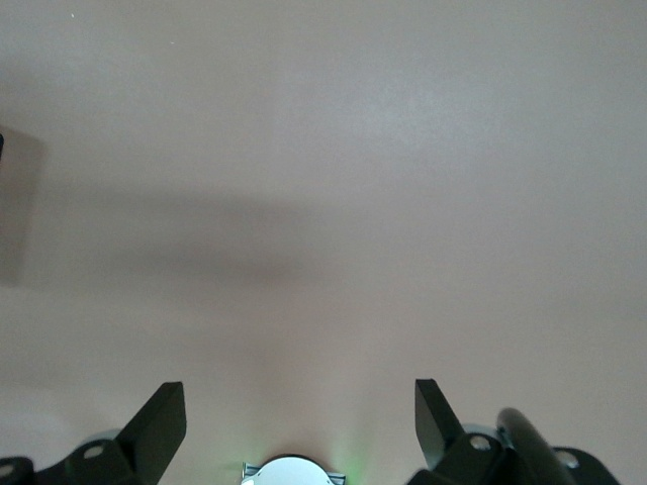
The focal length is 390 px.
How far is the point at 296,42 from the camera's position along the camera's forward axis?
55.2 cm

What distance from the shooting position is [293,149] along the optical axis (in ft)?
1.925

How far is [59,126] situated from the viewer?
0.585 meters

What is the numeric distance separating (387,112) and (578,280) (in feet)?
1.337

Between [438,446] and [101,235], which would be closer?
[438,446]

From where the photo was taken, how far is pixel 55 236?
624 millimetres

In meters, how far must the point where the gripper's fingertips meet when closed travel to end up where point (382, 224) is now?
0.466

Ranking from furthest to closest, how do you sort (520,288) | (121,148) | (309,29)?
(520,288) > (121,148) > (309,29)

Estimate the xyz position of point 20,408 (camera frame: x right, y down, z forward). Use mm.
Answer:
(-550, 297, 699)

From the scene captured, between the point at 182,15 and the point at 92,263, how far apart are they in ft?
1.331

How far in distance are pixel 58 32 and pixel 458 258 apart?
2.231 feet

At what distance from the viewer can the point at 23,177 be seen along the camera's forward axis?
0.603 metres

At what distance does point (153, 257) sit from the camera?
2.065 ft

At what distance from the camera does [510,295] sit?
0.633m

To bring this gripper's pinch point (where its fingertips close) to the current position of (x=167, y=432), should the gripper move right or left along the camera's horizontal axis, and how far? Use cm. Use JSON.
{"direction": "left", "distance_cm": 4.4}

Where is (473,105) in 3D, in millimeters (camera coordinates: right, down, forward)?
(215, -202, 568)

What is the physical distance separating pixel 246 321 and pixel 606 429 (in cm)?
66.1

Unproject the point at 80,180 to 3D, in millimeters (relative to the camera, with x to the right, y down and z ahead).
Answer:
(-382, -99, 603)

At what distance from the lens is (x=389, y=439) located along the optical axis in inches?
27.57

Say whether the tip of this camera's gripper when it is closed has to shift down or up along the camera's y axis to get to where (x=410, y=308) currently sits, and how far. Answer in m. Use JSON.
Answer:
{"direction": "down", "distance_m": 0.046}

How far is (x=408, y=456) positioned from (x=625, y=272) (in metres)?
0.482

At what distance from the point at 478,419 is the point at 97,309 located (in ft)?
2.246

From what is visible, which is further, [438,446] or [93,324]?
[93,324]

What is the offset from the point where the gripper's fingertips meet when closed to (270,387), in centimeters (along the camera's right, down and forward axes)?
(-8.6, 19.0, 51.6)

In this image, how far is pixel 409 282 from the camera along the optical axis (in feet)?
2.070

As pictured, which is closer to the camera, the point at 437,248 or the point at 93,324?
the point at 437,248

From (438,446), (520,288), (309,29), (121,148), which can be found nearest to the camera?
(438,446)
